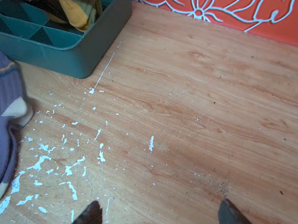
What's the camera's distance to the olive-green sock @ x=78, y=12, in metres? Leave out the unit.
0.32
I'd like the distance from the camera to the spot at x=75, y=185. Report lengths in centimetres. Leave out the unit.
26
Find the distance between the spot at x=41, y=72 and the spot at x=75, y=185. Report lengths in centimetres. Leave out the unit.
27
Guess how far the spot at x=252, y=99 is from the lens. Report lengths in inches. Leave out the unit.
13
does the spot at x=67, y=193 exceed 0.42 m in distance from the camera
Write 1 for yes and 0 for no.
0
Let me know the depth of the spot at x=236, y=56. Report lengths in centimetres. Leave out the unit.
40
